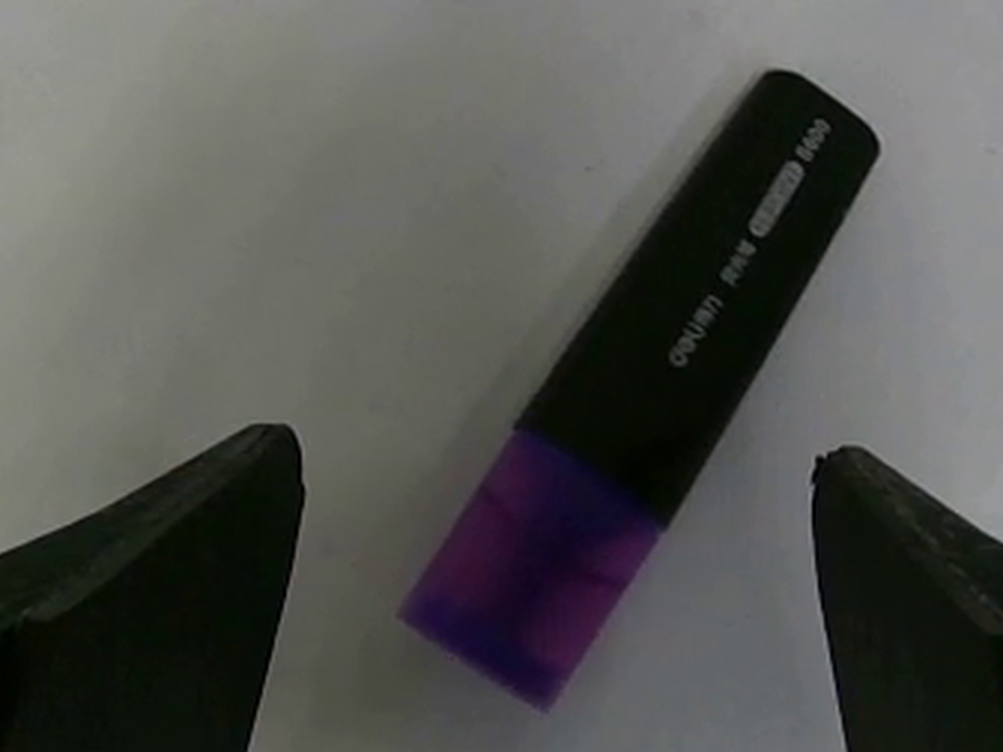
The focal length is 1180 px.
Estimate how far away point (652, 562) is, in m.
0.183
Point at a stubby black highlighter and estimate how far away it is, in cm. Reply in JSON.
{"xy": [592, 472], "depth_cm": 16.7}
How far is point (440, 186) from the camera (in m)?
0.183
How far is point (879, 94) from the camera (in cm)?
20.2
